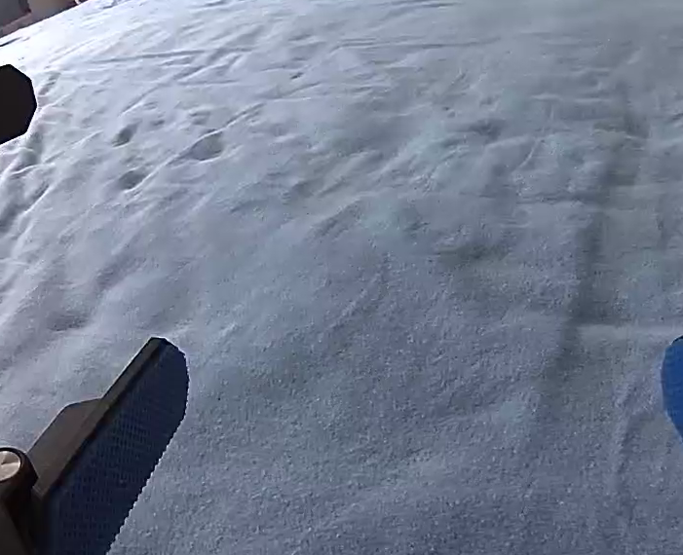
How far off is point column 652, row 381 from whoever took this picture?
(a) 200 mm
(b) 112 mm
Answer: a
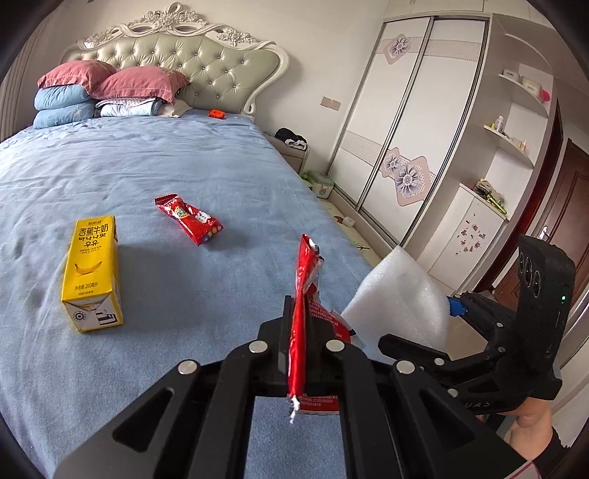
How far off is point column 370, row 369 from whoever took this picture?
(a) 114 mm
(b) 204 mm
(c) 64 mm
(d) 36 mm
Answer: c
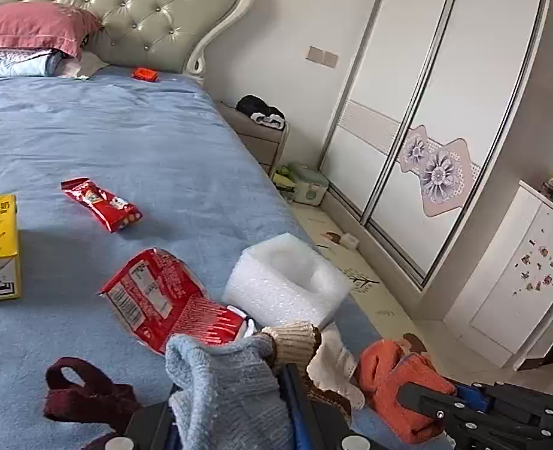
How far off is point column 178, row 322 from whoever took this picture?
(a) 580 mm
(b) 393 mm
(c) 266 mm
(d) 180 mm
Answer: c
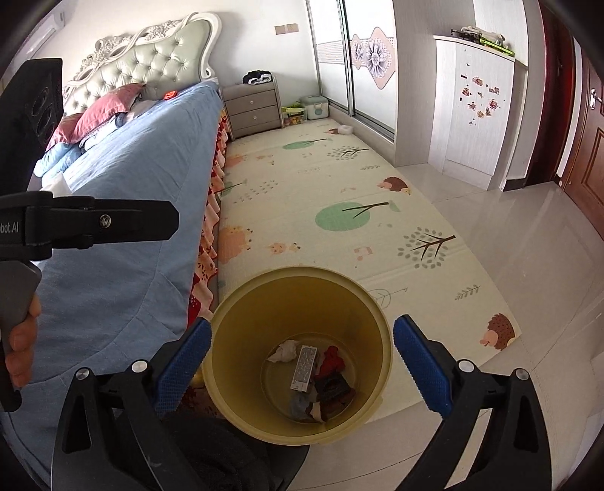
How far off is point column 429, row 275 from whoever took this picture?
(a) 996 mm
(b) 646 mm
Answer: b
